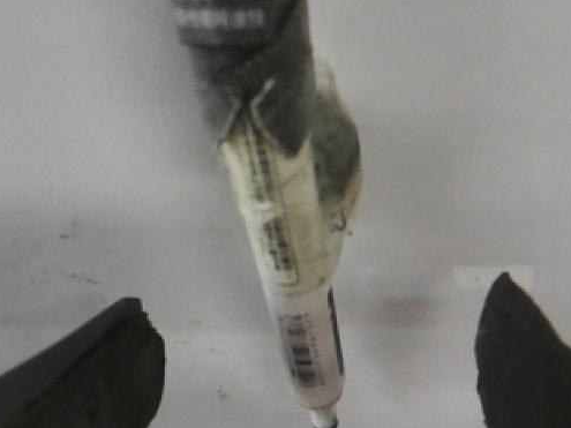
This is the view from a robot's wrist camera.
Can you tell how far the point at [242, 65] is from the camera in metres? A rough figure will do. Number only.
0.09

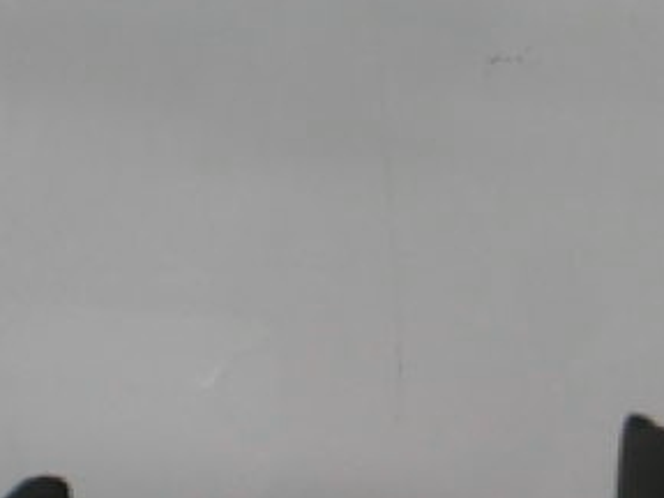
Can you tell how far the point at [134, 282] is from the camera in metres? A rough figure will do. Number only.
0.33

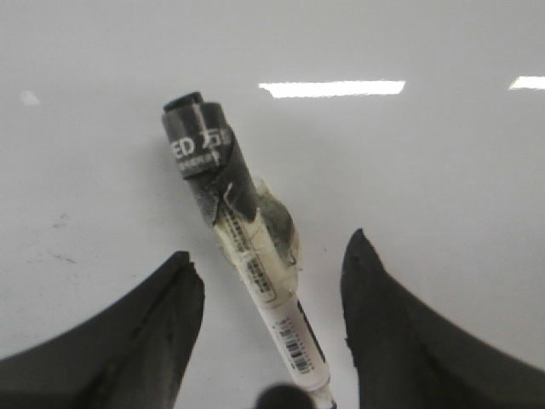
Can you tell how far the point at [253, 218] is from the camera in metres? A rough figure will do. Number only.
0.14

